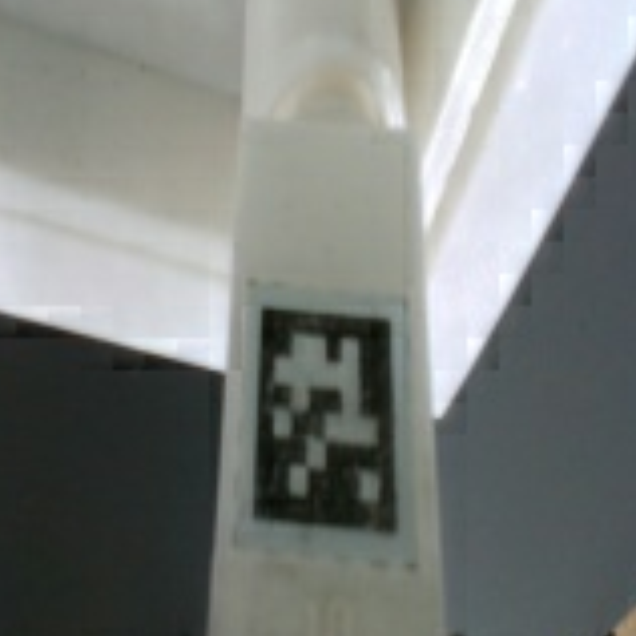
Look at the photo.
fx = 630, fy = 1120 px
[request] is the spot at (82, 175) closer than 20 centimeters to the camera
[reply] Yes.
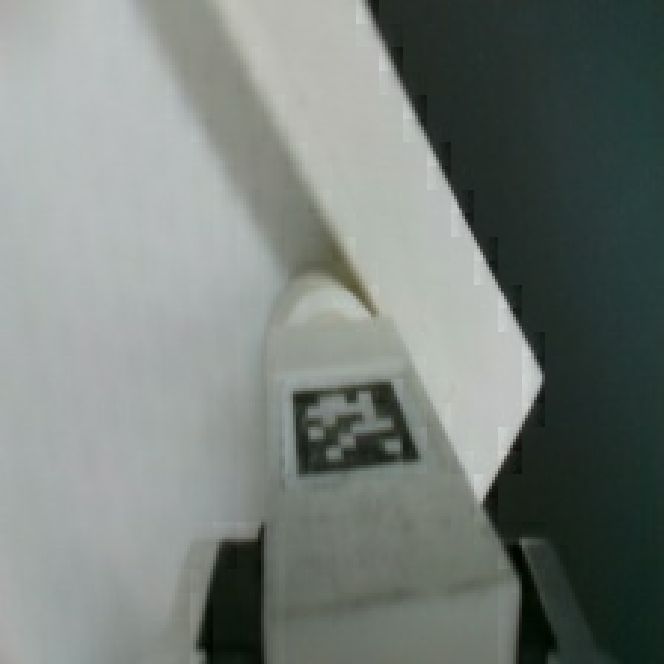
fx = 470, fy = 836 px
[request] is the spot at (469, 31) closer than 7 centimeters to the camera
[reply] No.
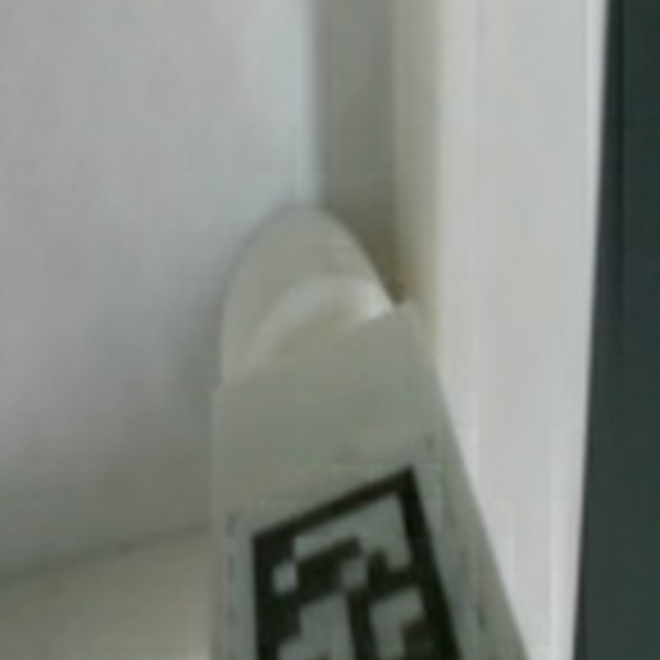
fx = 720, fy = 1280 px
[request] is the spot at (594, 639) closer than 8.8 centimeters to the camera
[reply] No.
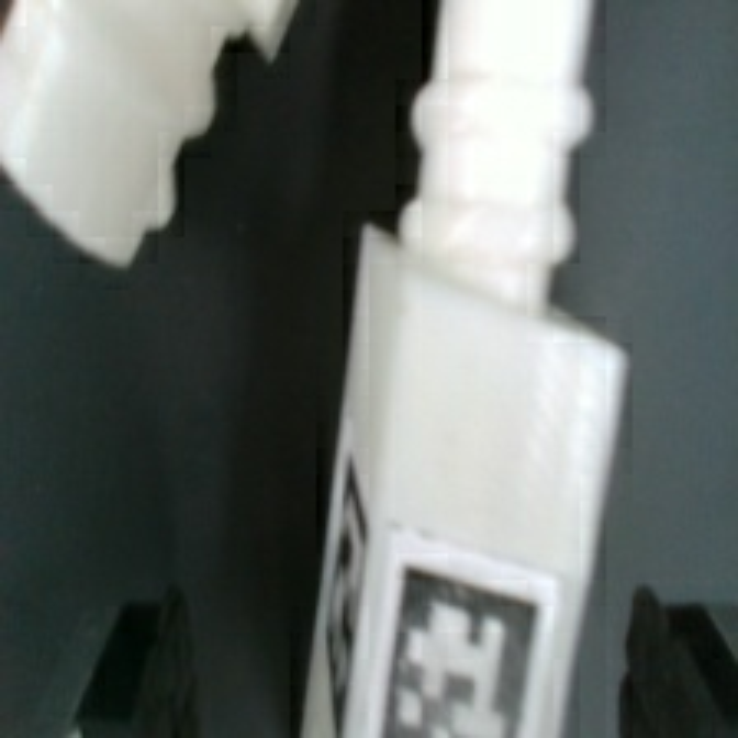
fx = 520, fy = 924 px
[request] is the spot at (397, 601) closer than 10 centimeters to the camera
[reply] Yes.
